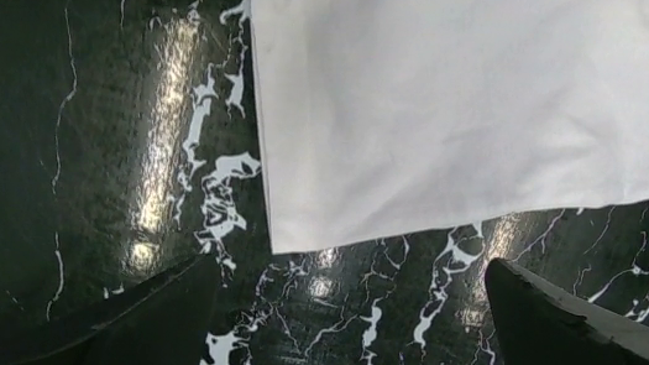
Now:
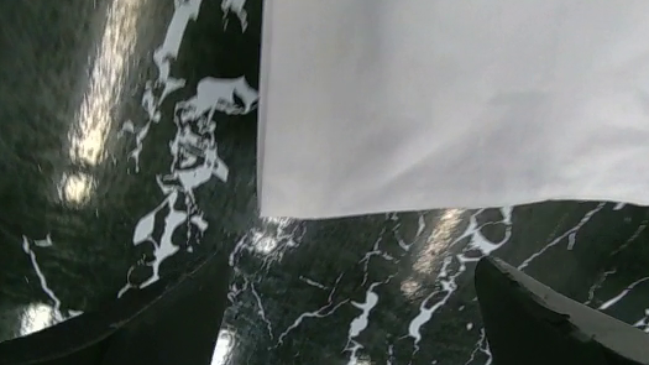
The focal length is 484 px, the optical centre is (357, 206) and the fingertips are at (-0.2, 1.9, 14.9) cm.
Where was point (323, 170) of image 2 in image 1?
[317, 212]
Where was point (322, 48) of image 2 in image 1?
[302, 122]
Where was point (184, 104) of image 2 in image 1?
[208, 176]
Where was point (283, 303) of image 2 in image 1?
[304, 323]
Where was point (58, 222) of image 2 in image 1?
[127, 274]
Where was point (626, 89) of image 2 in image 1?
[556, 116]
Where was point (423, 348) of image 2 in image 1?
[429, 352]
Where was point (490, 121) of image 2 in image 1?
[446, 157]
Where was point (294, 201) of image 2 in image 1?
[298, 238]
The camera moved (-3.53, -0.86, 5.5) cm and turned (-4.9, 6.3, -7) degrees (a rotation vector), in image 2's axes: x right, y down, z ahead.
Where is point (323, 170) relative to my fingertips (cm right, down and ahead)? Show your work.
Same point in image 1: (317, 212)
Lens distortion: small
With the camera's turn undone = (317, 212) rotated by (4.9, -6.3, 7) degrees = (265, 162)
Shift in x = 265 - 323 = -58 px
Pixels from centre = 265 - 357 = -92 px
Depth = (focal length × move right - pixels from centre × move ahead) / shift = (484 × (-3.53) - (-92) × 5.5) / (-58) = (-1708.52 - (-506)) / (-58) = -1202.52 / (-58) = 20.7 cm
Right of the camera = (x - centre x) × depth / focal length = (323 - 357) × 20.7 / 484 = -1.5 cm
Down from the camera = (y - centre y) × depth / focal length = (170 - 206) × 20.7 / 484 = -1.5 cm
From the fingertips = (right, down, depth) - fingertips = (-1.5, -1.5, 20.7) - (-0.2, 1.9, 14.9) = (-1.3, -3.4, 5.8) cm
Between the fingers? no
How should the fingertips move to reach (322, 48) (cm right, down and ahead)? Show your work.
Same point in image 1: (302, 122)
Lens distortion: small
With the camera's turn undone = (302, 122) rotated by (4.9, -6.3, 7) degrees = (259, 67)
Shift in x = 259 - 322 = -63 px
Pixels from centre = 259 - 357 = -98 px
Depth = (focal length × move right - pixels from centre × move ahead) / shift = (484 × (-3.53) - (-98) × 5.5) / (-63) = (-1708.52 - (-539)) / (-63) = -1169.52 / (-63) = 18.6 cm
Right of the camera = (x - centre x) × depth / focal length = (322 - 357) × 18.6 / 484 = -1.3 cm
Down from the camera = (y - centre y) × depth / focal length = (48 - 206) × 18.6 / 484 = -6.1 cm
From the fingertips = (right, down, depth) - fingertips = (-1.3, -6.1, 18.6) - (-0.2, 1.9, 14.9) = (-1.1, -8.0, 3.7) cm
Between the fingers? no
